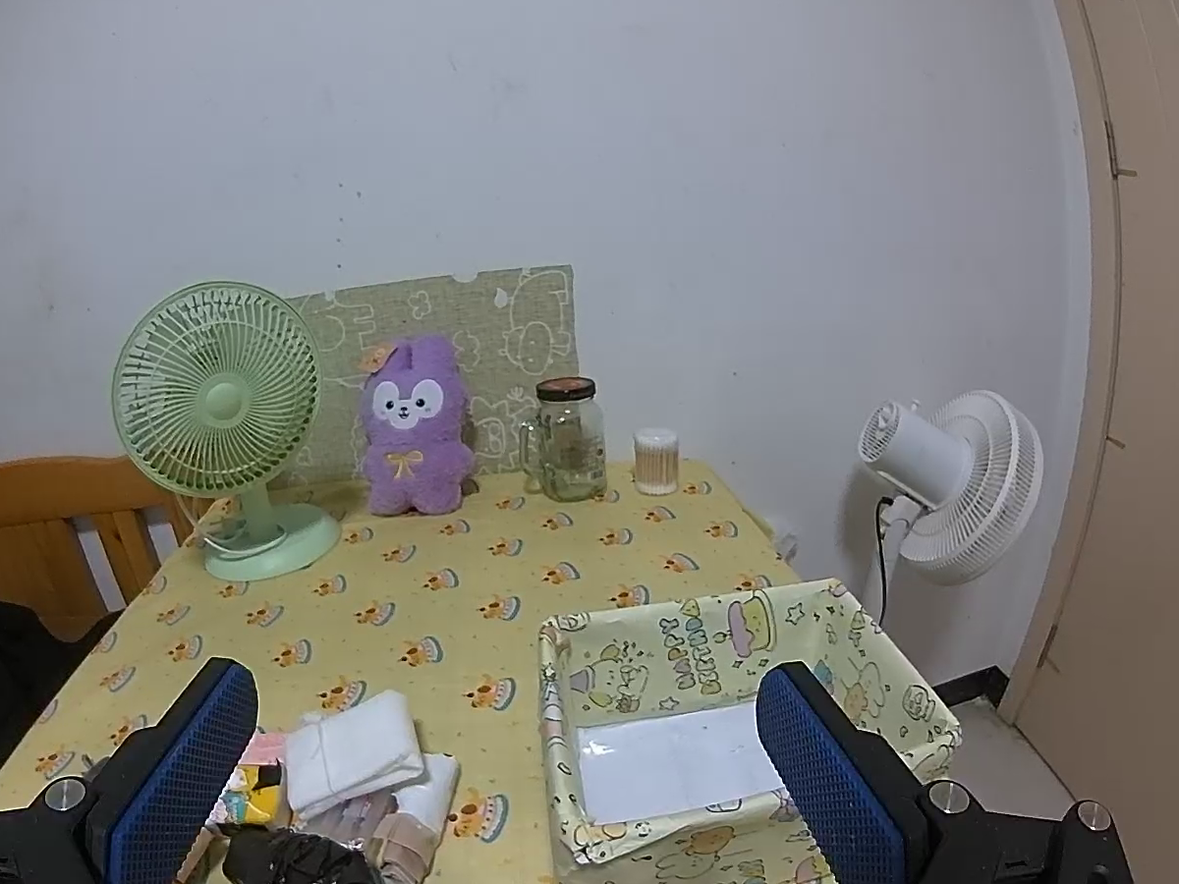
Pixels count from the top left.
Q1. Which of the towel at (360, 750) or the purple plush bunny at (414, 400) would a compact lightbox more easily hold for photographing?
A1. the towel

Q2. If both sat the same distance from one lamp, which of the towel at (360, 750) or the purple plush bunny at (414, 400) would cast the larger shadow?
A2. the purple plush bunny

